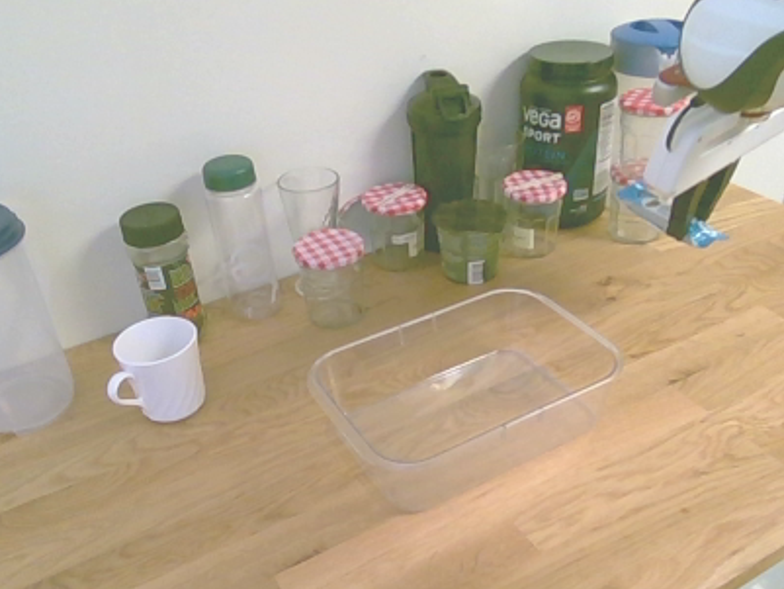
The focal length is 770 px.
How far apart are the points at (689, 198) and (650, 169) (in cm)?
9.3
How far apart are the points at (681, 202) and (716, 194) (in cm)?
4.2
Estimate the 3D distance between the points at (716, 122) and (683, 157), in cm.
4.0
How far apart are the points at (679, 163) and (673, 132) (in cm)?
3.0
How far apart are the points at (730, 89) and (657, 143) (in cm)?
14.6
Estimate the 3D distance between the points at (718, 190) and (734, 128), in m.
0.10
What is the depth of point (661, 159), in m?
0.68
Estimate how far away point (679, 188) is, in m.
0.70
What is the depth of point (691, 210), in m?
0.77
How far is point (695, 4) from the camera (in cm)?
54.6
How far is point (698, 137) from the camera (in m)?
0.66
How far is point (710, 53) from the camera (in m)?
0.53
